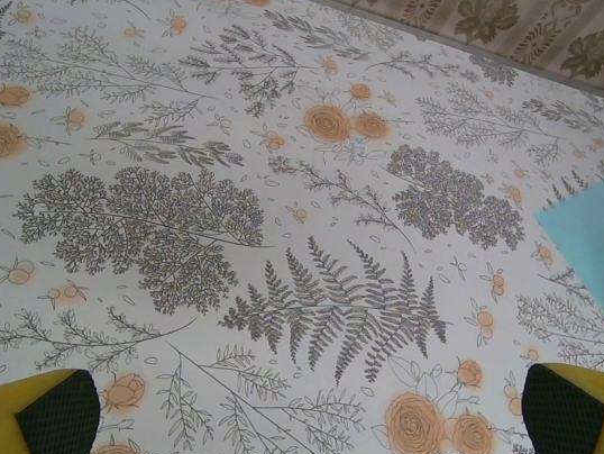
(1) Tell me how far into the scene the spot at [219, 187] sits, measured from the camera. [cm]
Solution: roughly 31.6 centimetres
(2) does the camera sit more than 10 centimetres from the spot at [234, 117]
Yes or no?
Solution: yes
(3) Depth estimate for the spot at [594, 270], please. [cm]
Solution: roughly 37.4 centimetres
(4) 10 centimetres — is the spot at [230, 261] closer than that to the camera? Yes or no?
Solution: no
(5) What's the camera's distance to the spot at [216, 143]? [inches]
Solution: roughly 13.1 inches
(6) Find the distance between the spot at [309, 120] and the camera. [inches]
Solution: roughly 14.4 inches
